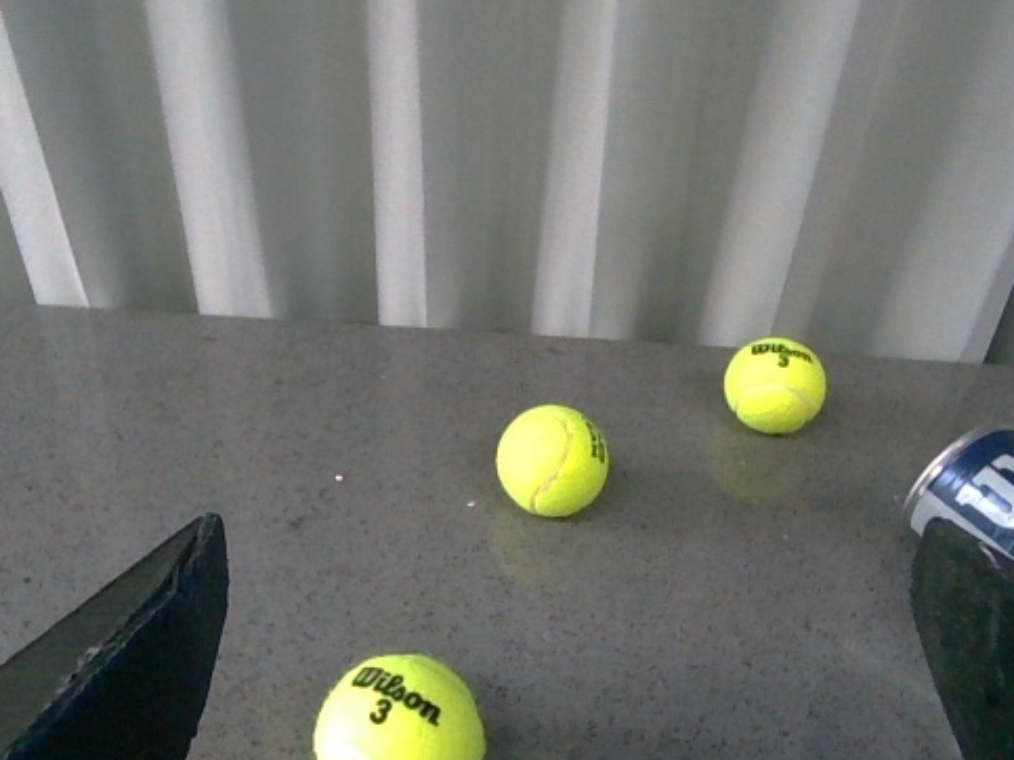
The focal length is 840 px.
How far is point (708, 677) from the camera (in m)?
0.41
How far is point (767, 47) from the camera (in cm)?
58.7
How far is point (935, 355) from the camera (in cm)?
70.8
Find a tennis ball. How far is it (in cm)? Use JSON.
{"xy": [399, 742], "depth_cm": 31.0}
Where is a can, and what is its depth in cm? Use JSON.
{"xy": [987, 483], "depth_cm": 37.0}
